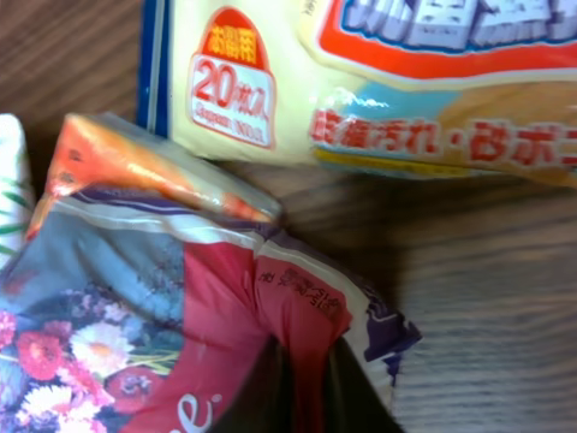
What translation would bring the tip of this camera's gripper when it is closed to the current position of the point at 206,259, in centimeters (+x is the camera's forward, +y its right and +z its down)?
(0.8, -2.5, -2.3)

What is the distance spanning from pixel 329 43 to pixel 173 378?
8.7 centimetres

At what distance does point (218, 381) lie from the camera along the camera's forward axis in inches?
3.62

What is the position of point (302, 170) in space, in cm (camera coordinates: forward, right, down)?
(14.2, 0.5, -1.7)

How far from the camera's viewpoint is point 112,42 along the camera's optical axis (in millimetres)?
157

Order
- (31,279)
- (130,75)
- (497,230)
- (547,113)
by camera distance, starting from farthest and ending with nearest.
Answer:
(130,75) → (497,230) → (31,279) → (547,113)

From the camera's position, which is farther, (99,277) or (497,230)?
(497,230)

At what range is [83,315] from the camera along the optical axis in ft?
0.324

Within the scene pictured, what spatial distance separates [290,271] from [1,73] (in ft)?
0.549

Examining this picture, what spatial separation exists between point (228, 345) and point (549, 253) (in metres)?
0.105

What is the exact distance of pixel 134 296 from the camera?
10.1 cm

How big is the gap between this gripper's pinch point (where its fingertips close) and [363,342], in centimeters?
1.5

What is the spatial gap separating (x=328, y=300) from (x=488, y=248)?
6.9 centimetres

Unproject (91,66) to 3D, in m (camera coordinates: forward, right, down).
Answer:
(0.162, -0.080, -0.061)

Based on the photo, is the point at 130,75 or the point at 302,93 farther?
the point at 130,75

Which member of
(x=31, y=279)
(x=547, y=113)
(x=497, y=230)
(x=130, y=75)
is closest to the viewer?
(x=547, y=113)

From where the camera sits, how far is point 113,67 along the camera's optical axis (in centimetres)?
15.9

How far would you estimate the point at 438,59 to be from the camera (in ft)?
0.274

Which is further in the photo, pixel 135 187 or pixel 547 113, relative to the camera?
pixel 135 187

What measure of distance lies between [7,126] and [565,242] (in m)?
0.192

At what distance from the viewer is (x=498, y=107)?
82 millimetres

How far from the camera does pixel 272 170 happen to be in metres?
0.146

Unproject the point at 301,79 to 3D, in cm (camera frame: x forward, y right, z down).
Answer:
(9.5, 0.3, -3.3)

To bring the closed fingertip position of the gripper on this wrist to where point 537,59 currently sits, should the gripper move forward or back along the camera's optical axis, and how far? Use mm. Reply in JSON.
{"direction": "back", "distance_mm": 18}

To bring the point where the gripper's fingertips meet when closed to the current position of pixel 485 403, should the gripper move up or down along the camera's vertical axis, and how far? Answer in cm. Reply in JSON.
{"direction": "down", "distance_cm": 3.2}

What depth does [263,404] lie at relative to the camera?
0.062 meters
